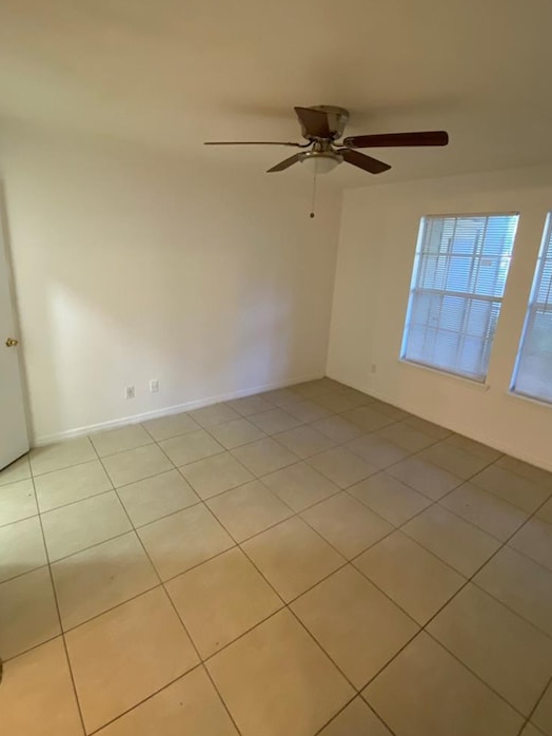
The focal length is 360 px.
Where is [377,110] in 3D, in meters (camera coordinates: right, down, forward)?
(0.55, -1.40, 1.87)

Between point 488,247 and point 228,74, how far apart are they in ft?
8.82

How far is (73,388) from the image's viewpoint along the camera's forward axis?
3076mm

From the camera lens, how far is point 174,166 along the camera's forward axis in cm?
301

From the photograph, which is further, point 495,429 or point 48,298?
point 495,429

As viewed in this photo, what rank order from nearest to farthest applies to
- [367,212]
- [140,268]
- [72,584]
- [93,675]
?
[93,675]
[72,584]
[140,268]
[367,212]

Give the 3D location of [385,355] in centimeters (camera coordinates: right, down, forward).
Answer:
(124, -16, 416)

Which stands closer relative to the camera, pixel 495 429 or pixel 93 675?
pixel 93 675

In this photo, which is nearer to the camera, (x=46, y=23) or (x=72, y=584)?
(x=46, y=23)

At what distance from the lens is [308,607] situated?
1865 mm

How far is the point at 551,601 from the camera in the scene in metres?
2.01

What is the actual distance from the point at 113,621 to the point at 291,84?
263 cm

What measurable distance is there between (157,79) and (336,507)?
2666 millimetres

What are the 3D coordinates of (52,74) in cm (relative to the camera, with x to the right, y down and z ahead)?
(-107, -141, 162)

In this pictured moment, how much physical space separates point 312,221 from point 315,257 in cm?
41

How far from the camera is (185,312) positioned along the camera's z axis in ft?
11.4

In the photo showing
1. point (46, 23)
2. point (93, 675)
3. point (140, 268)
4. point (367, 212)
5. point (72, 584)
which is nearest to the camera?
point (46, 23)

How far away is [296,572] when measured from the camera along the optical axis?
2052 mm

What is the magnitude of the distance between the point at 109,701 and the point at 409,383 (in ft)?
11.3

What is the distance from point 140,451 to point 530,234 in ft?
11.9

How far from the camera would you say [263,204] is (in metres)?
3.64

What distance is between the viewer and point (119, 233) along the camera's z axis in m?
2.92

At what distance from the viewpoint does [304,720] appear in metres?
1.45
